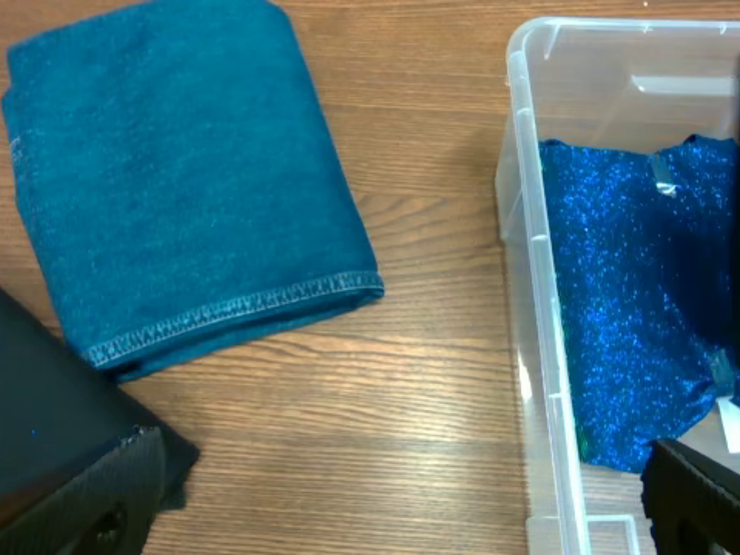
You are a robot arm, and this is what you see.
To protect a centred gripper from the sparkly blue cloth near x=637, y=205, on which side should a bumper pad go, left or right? Right.
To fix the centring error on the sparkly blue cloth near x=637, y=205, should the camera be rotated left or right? Right.
